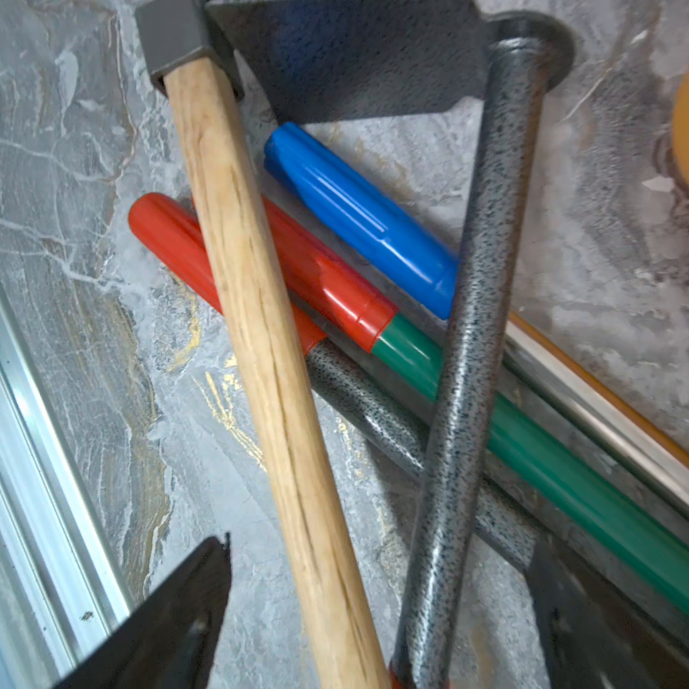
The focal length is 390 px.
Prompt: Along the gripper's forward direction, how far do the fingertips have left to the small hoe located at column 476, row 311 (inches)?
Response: 2.7 in

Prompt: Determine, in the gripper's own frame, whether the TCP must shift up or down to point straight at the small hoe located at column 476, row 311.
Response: up

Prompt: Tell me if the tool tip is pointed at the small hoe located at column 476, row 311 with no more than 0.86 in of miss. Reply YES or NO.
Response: NO

